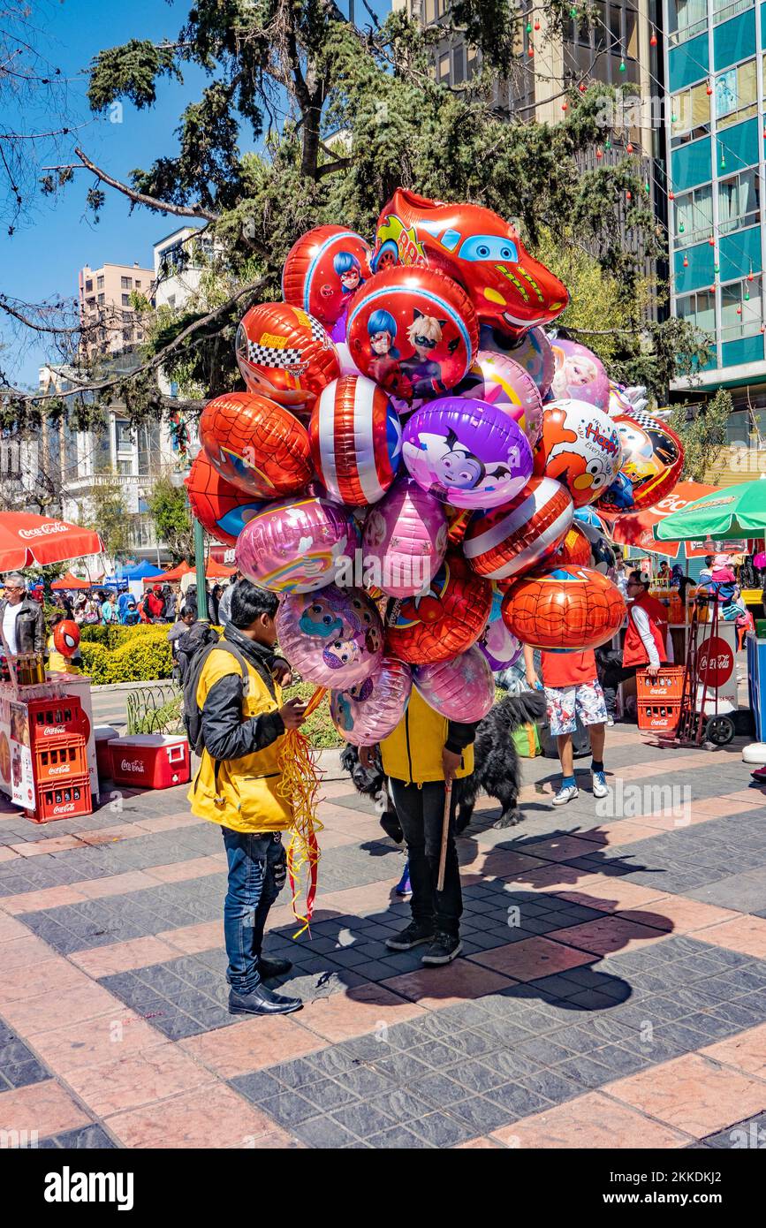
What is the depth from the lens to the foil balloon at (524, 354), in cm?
399.0
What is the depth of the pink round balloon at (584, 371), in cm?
423.0
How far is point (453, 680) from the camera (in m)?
4.01
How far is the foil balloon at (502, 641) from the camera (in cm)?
431.6
